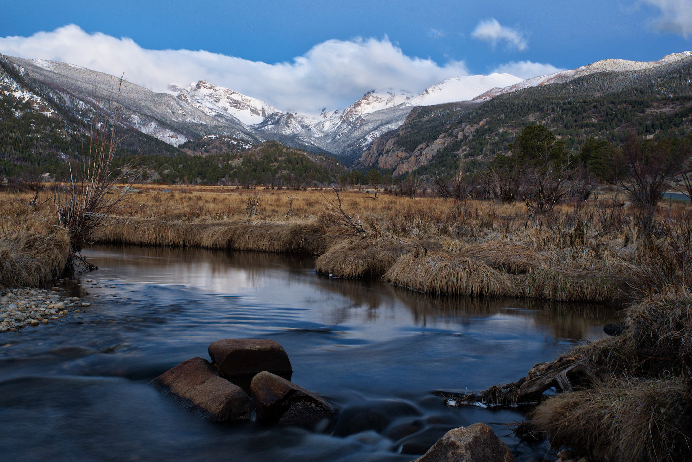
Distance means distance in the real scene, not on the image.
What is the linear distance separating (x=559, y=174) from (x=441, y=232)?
8296 millimetres

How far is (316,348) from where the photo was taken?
297 inches

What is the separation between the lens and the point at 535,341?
8.16m

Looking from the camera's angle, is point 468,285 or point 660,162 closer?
point 468,285

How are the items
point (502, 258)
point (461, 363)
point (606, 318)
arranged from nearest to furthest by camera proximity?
point (461, 363)
point (606, 318)
point (502, 258)

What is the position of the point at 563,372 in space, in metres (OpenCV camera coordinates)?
(2.47, 1.61, 5.04)

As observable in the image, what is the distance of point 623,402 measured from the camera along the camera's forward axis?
376 centimetres

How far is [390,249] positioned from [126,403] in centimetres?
1025

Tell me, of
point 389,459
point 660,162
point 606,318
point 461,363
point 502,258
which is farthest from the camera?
point 660,162

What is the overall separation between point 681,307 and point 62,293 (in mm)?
11071

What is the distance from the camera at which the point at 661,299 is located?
512cm

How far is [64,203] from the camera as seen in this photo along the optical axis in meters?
20.0

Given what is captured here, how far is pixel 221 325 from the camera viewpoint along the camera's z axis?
28.2 ft

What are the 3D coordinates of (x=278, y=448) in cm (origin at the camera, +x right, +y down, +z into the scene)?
(-67, 216, 441)

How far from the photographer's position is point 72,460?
410 centimetres

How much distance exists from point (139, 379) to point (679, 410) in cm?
597

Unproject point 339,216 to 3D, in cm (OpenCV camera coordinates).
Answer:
(-25, -59, 1784)

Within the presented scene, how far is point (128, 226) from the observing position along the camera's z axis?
1962 centimetres

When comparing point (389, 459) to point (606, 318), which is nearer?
point (389, 459)

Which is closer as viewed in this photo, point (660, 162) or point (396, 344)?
point (396, 344)

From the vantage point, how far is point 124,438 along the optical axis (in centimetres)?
452

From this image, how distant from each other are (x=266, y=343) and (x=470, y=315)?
5439 millimetres

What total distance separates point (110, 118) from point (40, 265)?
380cm
